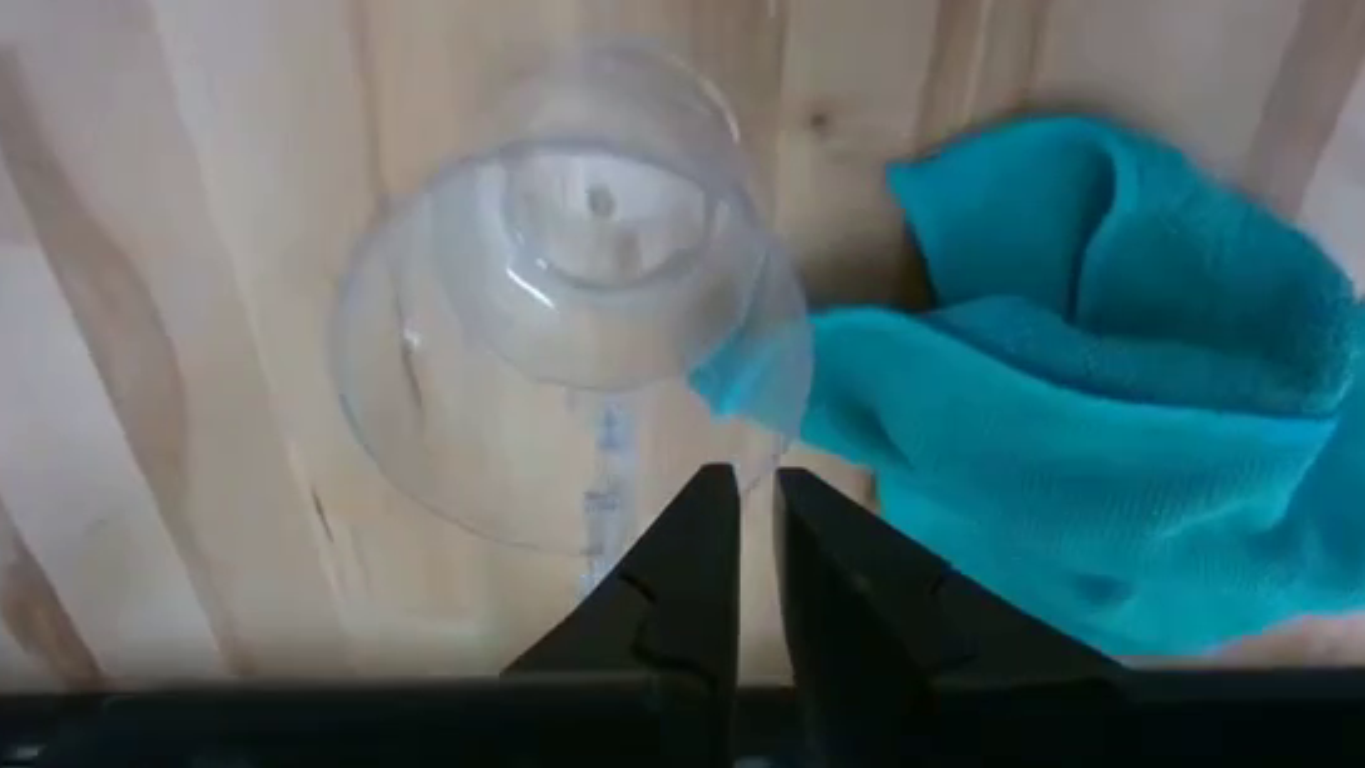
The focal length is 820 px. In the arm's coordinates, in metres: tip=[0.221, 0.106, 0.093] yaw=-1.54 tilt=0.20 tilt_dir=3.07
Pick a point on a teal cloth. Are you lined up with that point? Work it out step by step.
Teal cloth: pixel (1152, 390)
Going straight down, the gripper lands at: (749, 217)
Gap right in the picture ≈ 0.088 m
Gap up in the picture ≈ -0.025 m
Picture right, in the arm's axes = (cos(yaw), sin(yaw)) = (cos(-1.54), sin(-1.54)) = (0.031, -1.000)
Picture up, in the arm's axes = (-sin(yaw), cos(yaw)) = (1.000, 0.031)
Move = gap right · picture right + gap up · picture up = 0.088 · (0.031, -1.000) + (-0.025) · (1.000, 0.031) = (-0.022, -0.089) m
Goal = tip + move = (0.221, 0.106) + (-0.022, -0.089) = (0.199, 0.017) m
Distance to move = √((-0.022)² + (-0.089)²) = 0.092 m
Lined up (within 0.02 m)? 0.092 ≥ 0.02, so no
